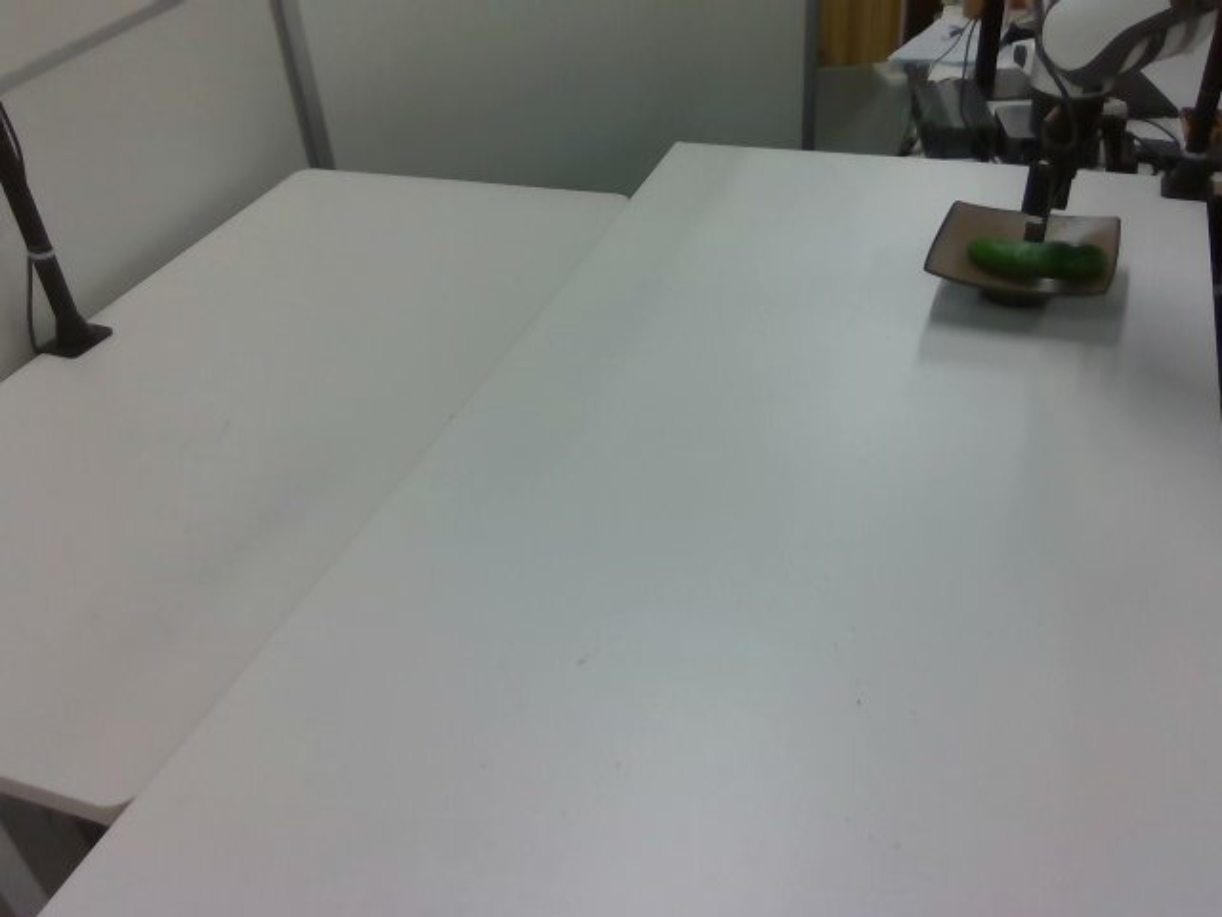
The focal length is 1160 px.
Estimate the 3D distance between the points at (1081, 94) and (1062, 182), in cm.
10.4
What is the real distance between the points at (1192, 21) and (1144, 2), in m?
0.11
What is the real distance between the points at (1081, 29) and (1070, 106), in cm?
17.7
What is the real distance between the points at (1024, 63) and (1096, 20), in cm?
22.8
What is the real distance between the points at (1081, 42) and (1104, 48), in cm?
2.2
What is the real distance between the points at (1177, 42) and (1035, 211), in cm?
23.1
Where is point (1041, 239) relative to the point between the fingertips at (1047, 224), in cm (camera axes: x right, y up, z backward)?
-2.0, -2.5, 3.6
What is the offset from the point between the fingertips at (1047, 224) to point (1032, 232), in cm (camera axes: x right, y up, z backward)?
-3.4, -1.7, 4.3
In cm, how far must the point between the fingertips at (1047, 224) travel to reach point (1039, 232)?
5.8
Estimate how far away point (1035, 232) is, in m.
1.34
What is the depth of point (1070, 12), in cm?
109.6
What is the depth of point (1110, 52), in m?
1.09
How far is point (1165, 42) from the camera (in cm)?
111.4
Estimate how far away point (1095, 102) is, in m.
1.26
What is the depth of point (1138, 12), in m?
1.05
